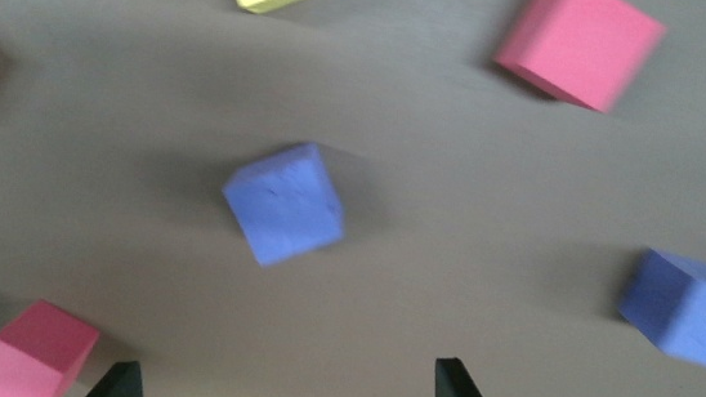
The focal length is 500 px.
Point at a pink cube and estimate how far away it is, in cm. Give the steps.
Location: (579, 43)
Opposite edges: (526, 9), (632, 76)
Size in pixels = sqrt((632 - 526)^2 + (76 - 9)^2) = 125 px
Physical size ≈ 8.1 cm
Distance from the camera = focal length * physical size / size in pixels = 500 * 8.1 / 125 = 32.4 cm
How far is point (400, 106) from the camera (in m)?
0.368
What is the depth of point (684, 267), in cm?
35.4
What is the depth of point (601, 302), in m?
0.401
